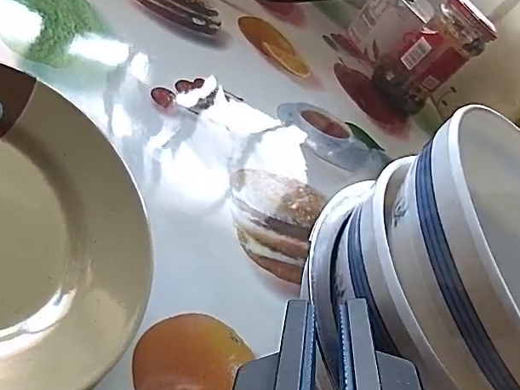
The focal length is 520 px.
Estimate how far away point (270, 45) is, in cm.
45.7
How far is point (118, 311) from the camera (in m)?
0.172
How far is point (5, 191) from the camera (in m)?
0.174
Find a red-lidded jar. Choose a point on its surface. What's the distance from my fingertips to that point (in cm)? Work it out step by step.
Where the fingertips would meet: at (322, 319), depth ≈ 13.1 cm
Red-lidded jar: at (457, 31), depth ≈ 49.4 cm
Forward = object depth - fingertip depth = 49.4 - 13.1 = 36.3 cm
Right of the fingertips ≈ 13.3 cm
Down from the fingertips ≈ -18.5 cm
Distance = √(forward² + right² + down²) = √(36.3² + 13.3² + (-18.5)²) = 42.9 cm
